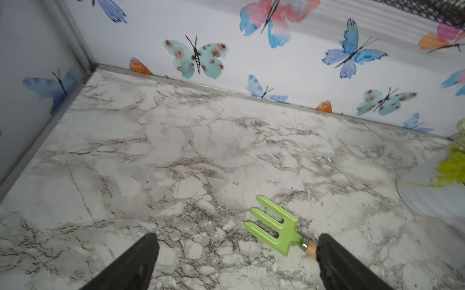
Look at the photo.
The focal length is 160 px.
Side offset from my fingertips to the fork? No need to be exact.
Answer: Right 8 cm
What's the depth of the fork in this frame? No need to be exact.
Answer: 30 cm
